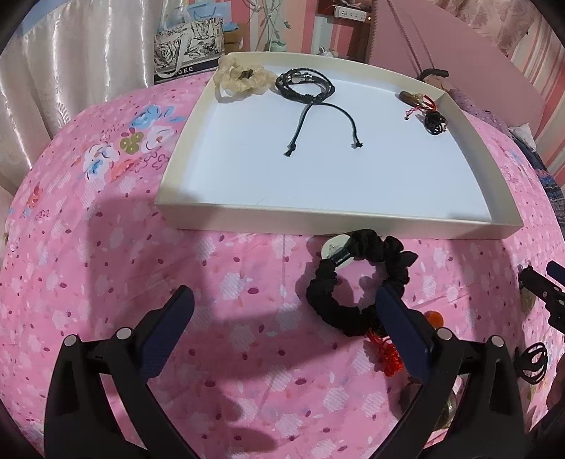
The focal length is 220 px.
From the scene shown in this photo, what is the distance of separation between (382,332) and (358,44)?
1177 millimetres

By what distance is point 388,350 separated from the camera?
107mm

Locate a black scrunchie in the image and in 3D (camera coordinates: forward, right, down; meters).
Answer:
(356, 280), at (0.132, 0.046, 0.032)

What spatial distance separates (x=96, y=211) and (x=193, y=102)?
0.499ft

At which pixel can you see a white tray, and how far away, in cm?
(338, 216), 11.9 cm

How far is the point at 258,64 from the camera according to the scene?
225 millimetres

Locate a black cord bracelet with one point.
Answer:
(305, 86)

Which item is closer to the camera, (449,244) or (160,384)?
(160,384)

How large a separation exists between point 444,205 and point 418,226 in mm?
70

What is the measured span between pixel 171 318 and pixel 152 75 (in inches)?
22.02

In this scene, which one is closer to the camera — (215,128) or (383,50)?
(215,128)

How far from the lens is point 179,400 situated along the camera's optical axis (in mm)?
91

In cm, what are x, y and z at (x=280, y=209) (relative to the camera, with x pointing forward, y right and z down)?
(11.6, -0.1, -1.1)

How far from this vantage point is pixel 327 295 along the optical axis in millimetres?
121

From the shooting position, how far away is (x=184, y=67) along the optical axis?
473 millimetres

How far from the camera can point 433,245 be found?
0.146 metres

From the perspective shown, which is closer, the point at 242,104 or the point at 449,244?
the point at 449,244

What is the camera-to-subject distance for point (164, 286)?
121mm

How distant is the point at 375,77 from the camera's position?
9.21 inches

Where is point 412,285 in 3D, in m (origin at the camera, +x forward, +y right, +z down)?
(0.132, 0.090, 0.039)
